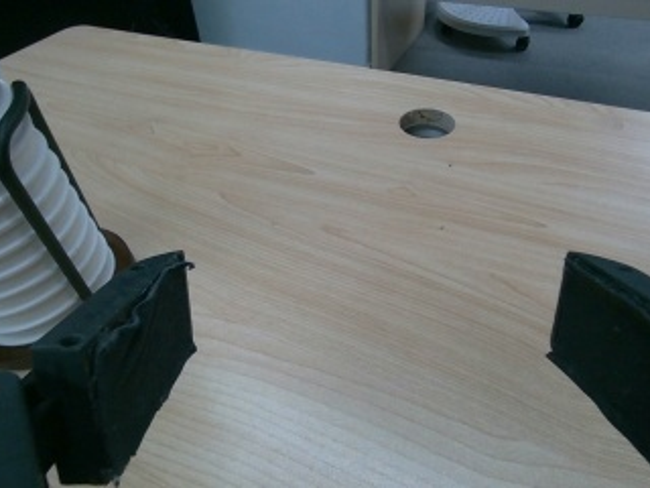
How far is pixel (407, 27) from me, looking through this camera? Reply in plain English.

It's about 1784 millimetres away.

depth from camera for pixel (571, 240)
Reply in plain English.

Roughly 285 millimetres from the viewpoint.

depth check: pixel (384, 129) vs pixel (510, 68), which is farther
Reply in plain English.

It would be pixel (510, 68).

